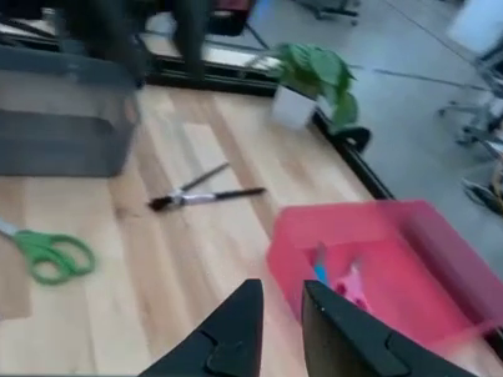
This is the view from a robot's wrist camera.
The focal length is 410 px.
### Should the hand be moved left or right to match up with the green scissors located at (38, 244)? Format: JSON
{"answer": "left"}

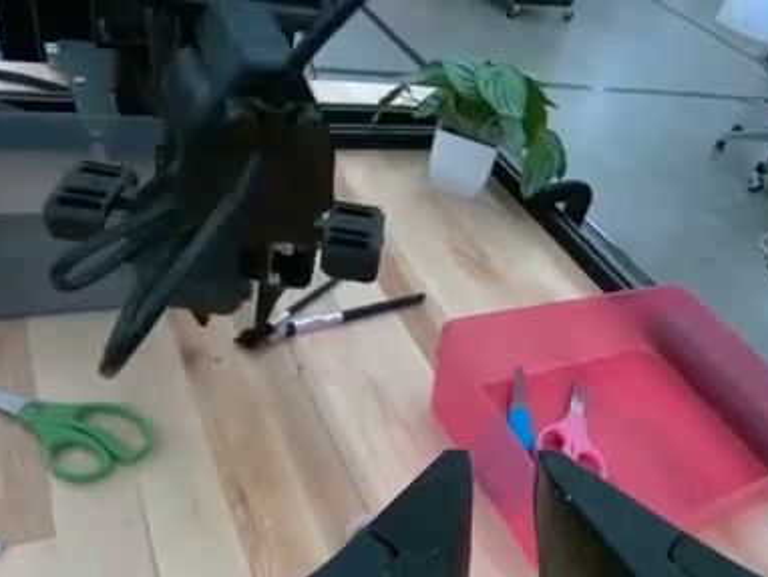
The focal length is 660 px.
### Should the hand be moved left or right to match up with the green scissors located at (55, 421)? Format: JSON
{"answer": "left"}

